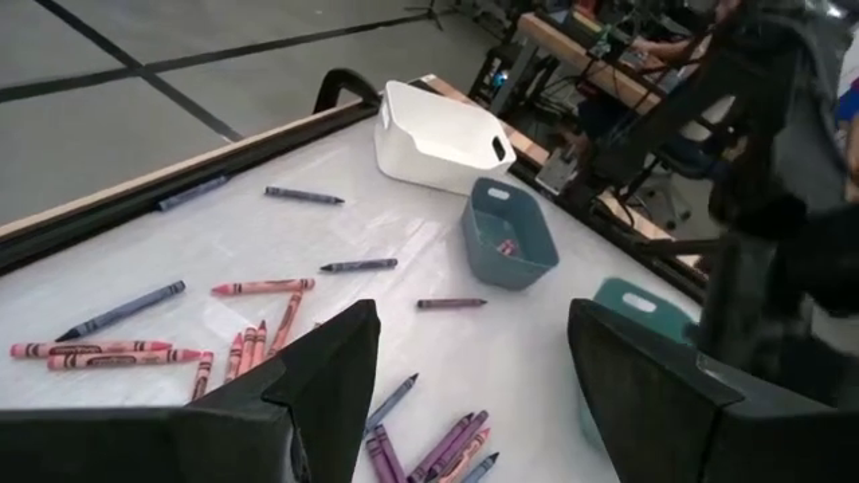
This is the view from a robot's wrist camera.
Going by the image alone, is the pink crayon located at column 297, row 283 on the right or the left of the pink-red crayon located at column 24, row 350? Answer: right
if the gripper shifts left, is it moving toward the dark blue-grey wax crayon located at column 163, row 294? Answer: Yep
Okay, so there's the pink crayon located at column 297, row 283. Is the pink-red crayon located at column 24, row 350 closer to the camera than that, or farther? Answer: closer
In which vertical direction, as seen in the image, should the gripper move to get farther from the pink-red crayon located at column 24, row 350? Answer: up
